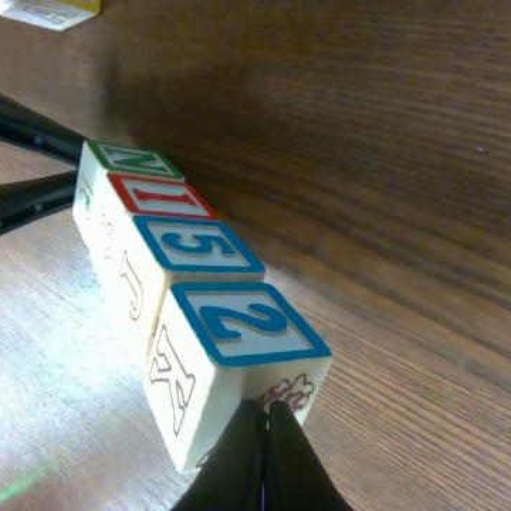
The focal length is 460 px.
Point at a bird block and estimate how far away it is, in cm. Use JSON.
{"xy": [237, 348], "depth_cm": 9.1}
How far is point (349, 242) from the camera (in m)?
0.141
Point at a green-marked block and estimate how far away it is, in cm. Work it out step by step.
Pixel: (129, 161)
Edge pixels: (93, 154), (176, 168)
Apparent size = √((176 − 93)² + (168 − 154)²) = 84 px
True size ≈ 2.8 cm
Distance from the camera = focal length × true size ÷ apparent size = 460 × 2.8 ÷ 84 = 15.3 cm
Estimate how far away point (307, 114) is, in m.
0.143
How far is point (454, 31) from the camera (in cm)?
11.5
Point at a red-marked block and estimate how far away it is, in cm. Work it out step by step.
Pixel: (152, 196)
Edge pixels: (118, 193), (207, 203)
Apparent size = √((207 − 118)² + (203 − 193)²) = 90 px
True size ≈ 2.7 cm
Distance from the camera = focal length × true size ÷ apparent size = 460 × 2.7 ÷ 90 = 13.8 cm
